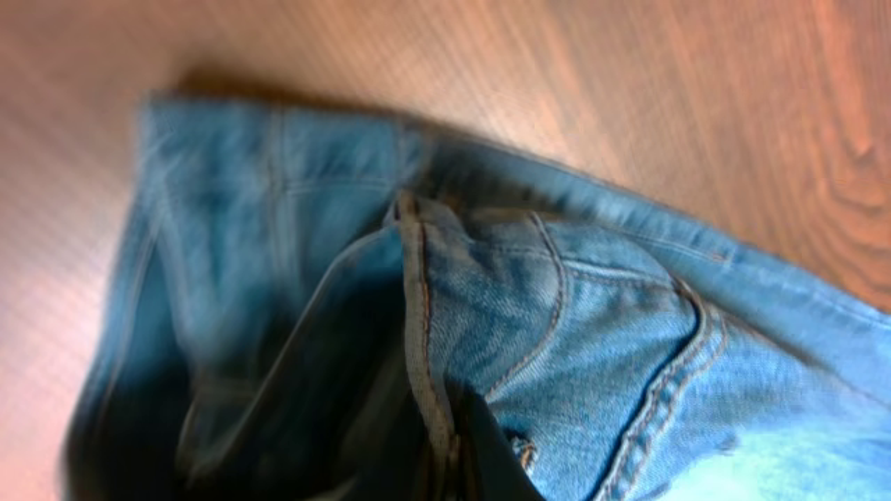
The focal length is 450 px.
The left/right gap between the gripper fingers and the jeans at <369, 262> measures 2.7 centimetres to the left.
To be level with the jeans at <369, 262>, the gripper must still advance 7.6 centimetres.
